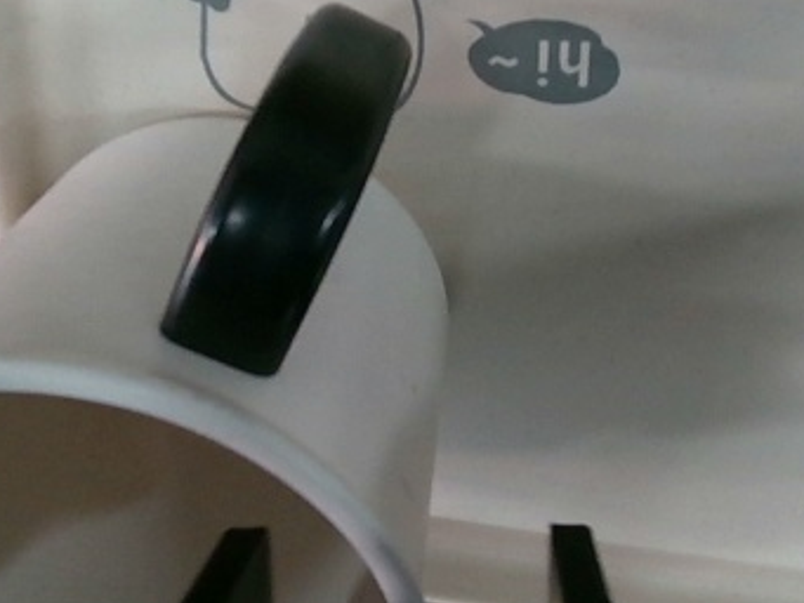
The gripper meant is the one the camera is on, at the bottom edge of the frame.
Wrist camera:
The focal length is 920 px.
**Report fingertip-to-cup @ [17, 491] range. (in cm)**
about 7.6 centimetres

